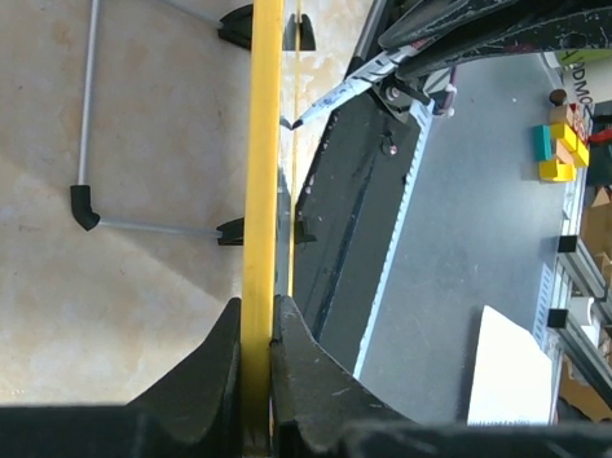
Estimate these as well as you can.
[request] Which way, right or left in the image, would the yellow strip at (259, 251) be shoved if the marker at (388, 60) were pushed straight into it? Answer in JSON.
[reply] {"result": "left"}
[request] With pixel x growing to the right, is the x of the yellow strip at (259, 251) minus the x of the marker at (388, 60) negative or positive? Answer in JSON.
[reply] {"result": "negative"}
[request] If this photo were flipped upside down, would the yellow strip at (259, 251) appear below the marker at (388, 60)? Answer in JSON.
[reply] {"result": "no"}
